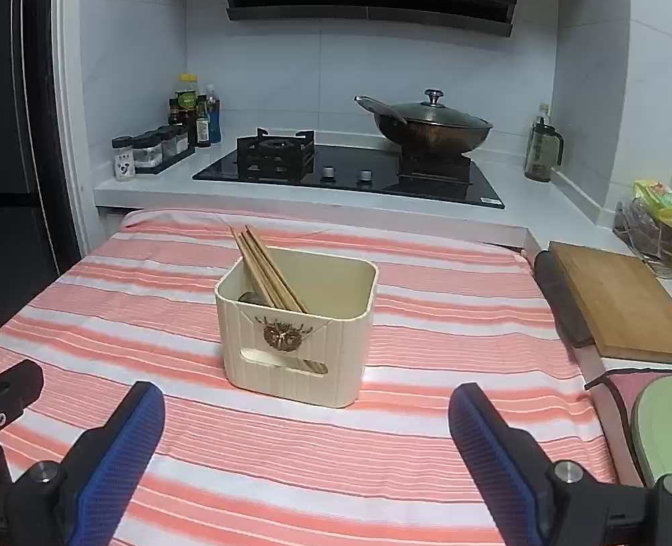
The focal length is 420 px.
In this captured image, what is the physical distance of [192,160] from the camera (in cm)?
111.8

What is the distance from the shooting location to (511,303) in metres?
0.634

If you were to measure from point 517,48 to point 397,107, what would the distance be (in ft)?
1.752

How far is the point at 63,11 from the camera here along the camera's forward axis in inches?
24.82

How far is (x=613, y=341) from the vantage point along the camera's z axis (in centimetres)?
43.3

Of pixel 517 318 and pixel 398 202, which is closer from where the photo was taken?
pixel 517 318

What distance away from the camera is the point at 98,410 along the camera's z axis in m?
0.400

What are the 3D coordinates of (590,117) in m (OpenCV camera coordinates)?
(0.683, -0.404, 0.892)

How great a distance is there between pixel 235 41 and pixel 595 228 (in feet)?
4.010

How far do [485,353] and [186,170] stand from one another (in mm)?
865

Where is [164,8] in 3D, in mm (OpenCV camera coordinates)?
(-522, -837, 1028)

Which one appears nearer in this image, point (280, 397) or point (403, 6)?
point (280, 397)

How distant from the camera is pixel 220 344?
1.720 ft

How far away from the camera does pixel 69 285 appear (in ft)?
2.012

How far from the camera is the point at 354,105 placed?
1284 mm

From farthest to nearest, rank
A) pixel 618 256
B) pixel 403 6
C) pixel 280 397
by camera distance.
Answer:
pixel 403 6 → pixel 618 256 → pixel 280 397

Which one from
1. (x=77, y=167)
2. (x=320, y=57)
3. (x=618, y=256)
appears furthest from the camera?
(x=320, y=57)

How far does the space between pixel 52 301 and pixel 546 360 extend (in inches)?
30.09

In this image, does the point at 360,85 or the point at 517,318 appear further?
the point at 360,85

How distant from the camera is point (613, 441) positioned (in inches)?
14.02

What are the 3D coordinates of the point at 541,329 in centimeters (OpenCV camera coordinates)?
(31.4, 8.6, 57.3)

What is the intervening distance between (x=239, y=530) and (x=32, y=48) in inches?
40.61

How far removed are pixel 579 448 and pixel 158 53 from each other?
137.8 centimetres
